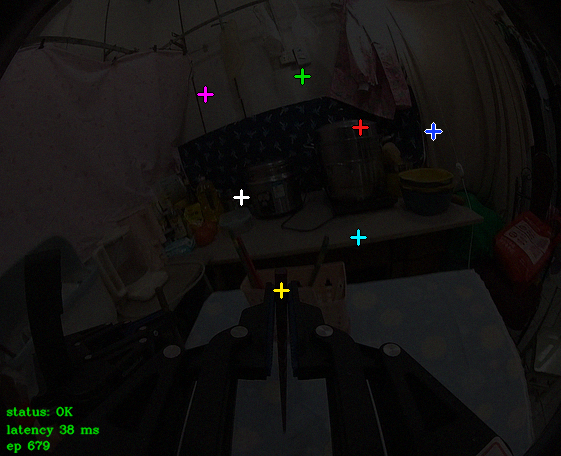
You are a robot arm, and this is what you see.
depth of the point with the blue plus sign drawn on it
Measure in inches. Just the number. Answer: 33.4
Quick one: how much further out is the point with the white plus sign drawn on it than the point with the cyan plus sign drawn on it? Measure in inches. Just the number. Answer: 19.9
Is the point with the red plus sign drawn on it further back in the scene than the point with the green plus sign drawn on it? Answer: No
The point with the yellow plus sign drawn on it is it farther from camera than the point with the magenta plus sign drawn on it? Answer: No
